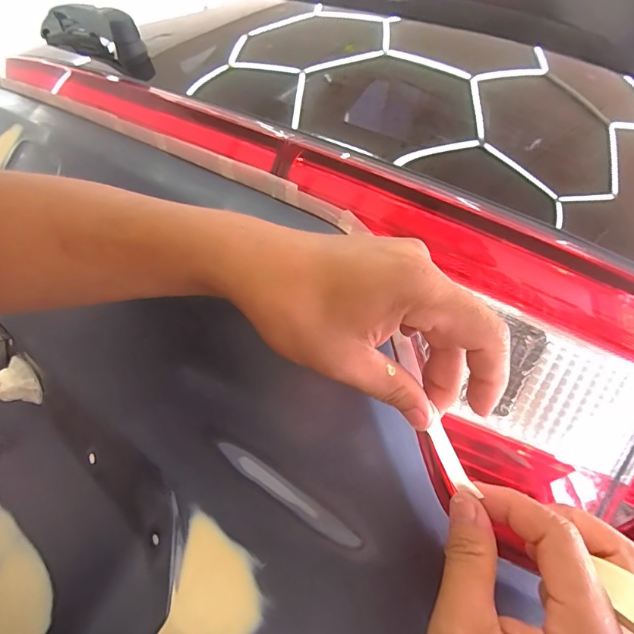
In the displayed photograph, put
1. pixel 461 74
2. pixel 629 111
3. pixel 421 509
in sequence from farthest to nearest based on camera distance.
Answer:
pixel 629 111, pixel 461 74, pixel 421 509

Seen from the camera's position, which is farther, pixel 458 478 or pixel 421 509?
pixel 421 509

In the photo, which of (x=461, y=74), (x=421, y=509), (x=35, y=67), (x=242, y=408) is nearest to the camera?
(x=421, y=509)

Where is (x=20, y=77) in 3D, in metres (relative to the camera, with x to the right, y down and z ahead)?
(-0.417, -0.338, 0.568)

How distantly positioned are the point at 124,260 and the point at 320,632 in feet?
0.827

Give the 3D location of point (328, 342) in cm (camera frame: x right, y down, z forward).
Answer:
(0.5, 1.2, 20.6)

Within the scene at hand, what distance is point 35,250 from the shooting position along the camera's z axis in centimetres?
23.9

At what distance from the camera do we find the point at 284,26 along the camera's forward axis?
0.693 m

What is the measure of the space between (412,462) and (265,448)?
0.328ft

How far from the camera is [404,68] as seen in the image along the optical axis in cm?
70.6

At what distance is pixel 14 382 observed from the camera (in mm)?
427

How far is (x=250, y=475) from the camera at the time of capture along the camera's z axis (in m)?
0.303

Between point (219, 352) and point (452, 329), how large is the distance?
0.187 metres

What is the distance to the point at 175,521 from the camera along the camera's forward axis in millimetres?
316

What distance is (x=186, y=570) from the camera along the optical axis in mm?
301

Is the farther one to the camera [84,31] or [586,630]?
[84,31]

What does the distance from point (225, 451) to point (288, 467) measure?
48 millimetres

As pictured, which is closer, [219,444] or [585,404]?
[219,444]

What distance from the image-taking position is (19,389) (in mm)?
427

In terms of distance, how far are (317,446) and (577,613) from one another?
0.160 meters

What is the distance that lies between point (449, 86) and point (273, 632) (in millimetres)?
815

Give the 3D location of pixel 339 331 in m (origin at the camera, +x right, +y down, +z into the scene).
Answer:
(0.010, 0.007, 0.203)

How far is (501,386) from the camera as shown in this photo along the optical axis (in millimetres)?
201
